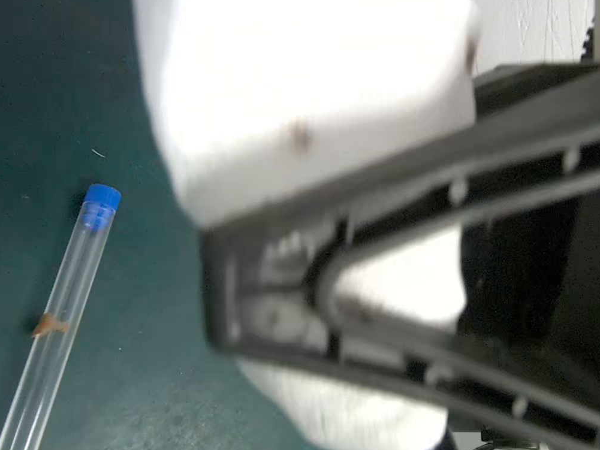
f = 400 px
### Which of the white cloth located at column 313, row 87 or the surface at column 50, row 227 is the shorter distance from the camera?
The white cloth located at column 313, row 87.

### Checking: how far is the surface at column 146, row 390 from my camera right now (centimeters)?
24.5 centimeters.

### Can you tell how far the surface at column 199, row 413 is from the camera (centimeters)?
26.1 centimeters.

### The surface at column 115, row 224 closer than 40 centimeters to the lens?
Yep.

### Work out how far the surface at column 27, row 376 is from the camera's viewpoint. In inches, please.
8.4 inches.

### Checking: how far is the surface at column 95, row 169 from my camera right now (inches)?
10.1 inches.

